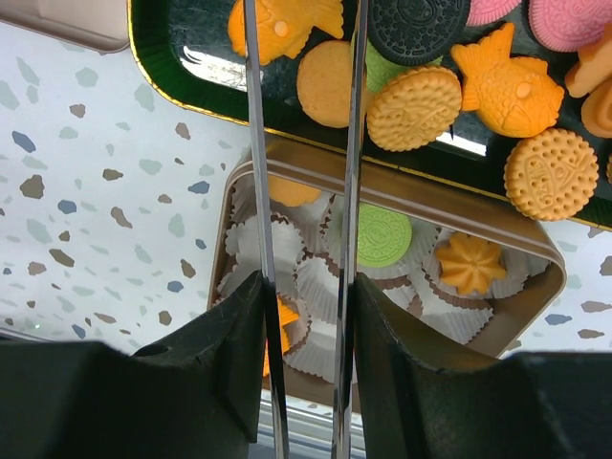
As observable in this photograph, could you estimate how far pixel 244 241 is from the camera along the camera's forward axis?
0.239 meters

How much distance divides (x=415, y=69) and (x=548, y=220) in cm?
10.7

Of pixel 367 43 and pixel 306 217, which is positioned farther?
pixel 306 217

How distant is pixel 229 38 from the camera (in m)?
0.195

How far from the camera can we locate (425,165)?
20.8 cm

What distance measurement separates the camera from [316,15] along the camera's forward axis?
172 mm

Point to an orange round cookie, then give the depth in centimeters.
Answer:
(325,85), 19.2 centimeters

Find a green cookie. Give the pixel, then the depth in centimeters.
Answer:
(382, 236), 23.9 centimeters

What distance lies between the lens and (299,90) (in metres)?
0.195

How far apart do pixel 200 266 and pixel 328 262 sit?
113 millimetres

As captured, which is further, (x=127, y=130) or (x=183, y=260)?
(x=183, y=260)

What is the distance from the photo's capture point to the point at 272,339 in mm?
131

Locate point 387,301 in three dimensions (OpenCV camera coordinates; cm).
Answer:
(2.2, 2.0, 11.1)

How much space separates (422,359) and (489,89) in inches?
6.29

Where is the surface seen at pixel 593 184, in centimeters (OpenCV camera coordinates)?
(14.7, -2.7, 19.6)

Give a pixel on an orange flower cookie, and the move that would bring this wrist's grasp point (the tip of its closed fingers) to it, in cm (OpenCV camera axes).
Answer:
(469, 265), offset (9.9, 0.1, 8.6)

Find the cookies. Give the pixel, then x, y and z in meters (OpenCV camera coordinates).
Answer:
[413, 107], at (0.048, -0.061, 0.179)

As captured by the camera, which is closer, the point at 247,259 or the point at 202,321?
the point at 202,321

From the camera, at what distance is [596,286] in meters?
0.264

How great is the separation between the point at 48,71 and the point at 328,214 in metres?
0.185

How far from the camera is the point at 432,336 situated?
85 millimetres
